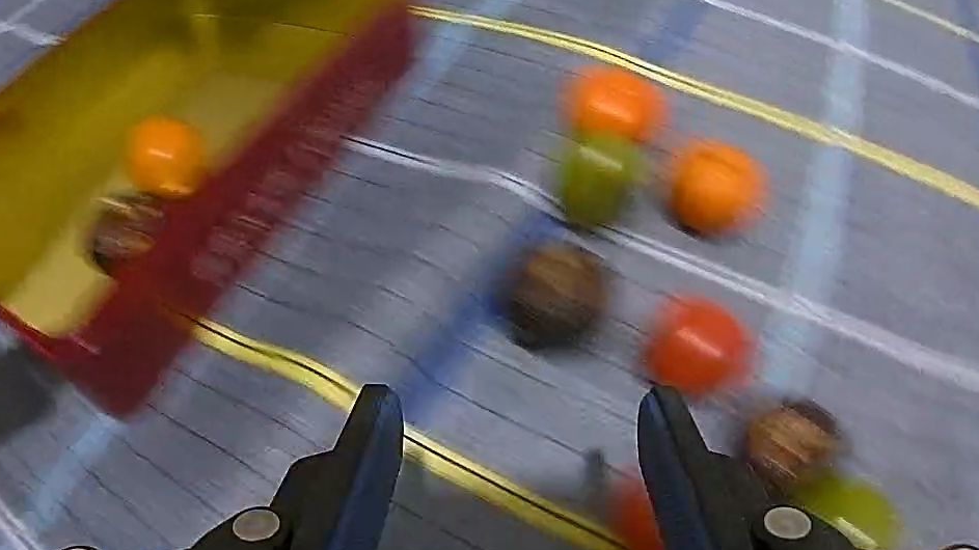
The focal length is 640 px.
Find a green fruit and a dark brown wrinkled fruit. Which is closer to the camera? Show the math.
Green fruit: at (600, 172), depth ≈ 22.3 cm
Dark brown wrinkled fruit: at (560, 284), depth ≈ 19.8 cm
Comparison: 19.8 < 22.3
Answer: dark brown wrinkled fruit
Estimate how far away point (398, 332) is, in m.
0.20
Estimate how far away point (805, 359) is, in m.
0.21
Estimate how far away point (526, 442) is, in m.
0.19
